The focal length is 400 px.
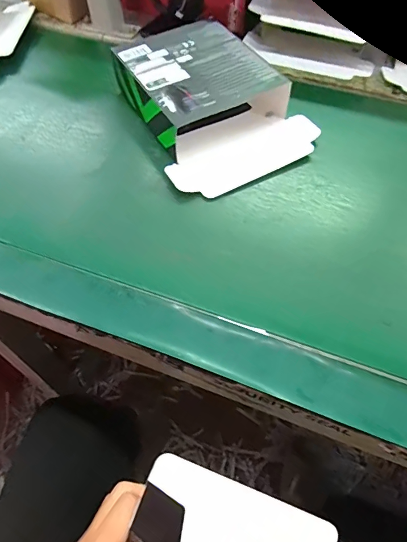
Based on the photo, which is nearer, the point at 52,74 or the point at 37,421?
the point at 37,421

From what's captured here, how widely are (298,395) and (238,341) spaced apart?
67mm

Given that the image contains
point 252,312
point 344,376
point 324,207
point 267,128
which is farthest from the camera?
point 267,128

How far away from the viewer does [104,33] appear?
26.24 inches

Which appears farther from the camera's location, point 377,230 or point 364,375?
point 377,230

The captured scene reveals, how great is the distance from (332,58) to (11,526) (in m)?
0.804

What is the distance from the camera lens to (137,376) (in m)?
1.094

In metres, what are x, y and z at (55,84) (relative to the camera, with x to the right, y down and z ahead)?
(-0.239, -0.302, 0.643)

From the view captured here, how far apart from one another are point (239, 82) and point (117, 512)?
18.15 inches

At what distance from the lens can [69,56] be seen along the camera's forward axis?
0.665 m

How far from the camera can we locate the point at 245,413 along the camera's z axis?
1.098 metres

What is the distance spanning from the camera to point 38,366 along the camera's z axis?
3.761 feet

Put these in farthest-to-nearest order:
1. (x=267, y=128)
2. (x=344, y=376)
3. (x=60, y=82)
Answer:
(x=60, y=82) > (x=267, y=128) > (x=344, y=376)

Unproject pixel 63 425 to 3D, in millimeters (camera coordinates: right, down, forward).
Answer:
(-197, 218, 558)

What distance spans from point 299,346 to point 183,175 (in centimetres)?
23.7

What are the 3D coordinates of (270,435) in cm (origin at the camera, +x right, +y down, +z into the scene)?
(17.5, 43.1, 103.9)

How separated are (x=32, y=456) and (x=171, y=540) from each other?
12.99 inches

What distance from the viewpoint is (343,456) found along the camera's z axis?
0.937 m

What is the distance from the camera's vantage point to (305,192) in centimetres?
46.1

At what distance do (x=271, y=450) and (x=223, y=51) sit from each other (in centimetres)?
91.2

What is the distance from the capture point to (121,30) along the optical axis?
67.1 centimetres

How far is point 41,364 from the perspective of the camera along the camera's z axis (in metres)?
1.150

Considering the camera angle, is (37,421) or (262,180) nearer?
(262,180)
